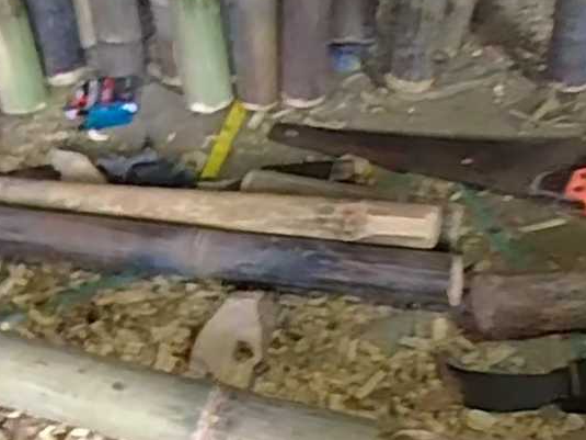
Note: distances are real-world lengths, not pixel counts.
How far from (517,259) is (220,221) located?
1.103 feet

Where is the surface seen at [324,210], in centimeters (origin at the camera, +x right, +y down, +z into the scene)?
(3.6, -1.0, 84.0)

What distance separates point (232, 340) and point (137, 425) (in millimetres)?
146

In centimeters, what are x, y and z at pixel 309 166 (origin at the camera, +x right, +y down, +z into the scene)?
(2.2, -6.5, 96.3)

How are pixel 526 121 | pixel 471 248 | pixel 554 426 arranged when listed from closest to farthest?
pixel 554 426, pixel 471 248, pixel 526 121

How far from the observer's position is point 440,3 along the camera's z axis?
1.009m

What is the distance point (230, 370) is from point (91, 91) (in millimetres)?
534

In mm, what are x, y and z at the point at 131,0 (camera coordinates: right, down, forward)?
(-222, -303, 1093)

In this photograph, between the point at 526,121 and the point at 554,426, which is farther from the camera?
the point at 526,121

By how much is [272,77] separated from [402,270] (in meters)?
0.386

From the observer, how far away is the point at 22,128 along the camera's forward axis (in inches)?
44.09

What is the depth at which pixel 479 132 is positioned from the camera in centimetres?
100.5

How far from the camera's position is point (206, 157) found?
102.2cm

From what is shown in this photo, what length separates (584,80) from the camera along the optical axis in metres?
1.010

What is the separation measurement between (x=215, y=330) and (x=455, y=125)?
440mm

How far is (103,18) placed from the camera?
3.604ft

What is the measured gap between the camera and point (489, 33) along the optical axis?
1139 millimetres

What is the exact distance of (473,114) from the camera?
1.022m

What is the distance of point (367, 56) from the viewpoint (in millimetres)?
1146

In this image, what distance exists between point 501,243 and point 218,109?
17.04 inches

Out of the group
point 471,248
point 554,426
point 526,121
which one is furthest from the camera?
point 526,121
